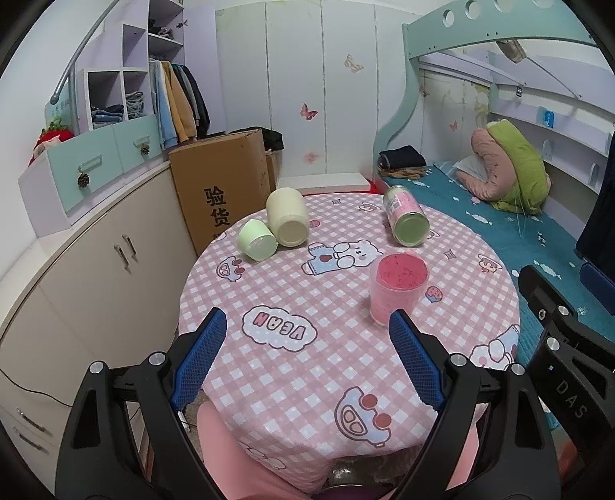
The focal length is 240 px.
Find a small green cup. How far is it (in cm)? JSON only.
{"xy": [256, 241], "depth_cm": 36.9}
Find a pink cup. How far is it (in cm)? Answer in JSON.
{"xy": [397, 285], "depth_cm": 23.8}
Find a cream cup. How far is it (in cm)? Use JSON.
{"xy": [288, 217], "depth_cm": 38.5}
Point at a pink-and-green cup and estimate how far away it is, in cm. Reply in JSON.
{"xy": [406, 220], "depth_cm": 37.1}
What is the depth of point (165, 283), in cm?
97.4
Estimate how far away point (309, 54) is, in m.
1.267
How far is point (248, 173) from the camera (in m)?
1.059
